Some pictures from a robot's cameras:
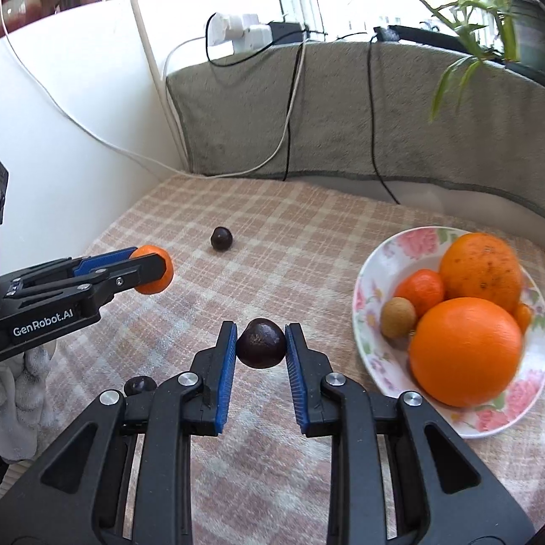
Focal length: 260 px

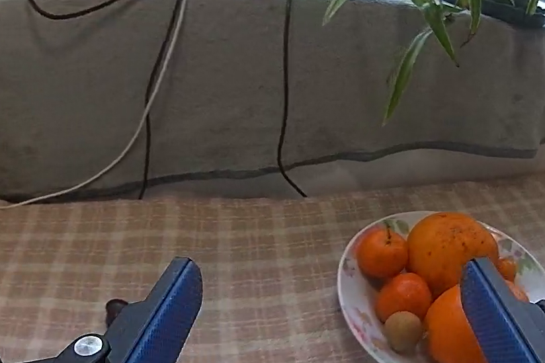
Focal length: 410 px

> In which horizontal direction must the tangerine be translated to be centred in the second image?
left
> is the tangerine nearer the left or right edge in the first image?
right
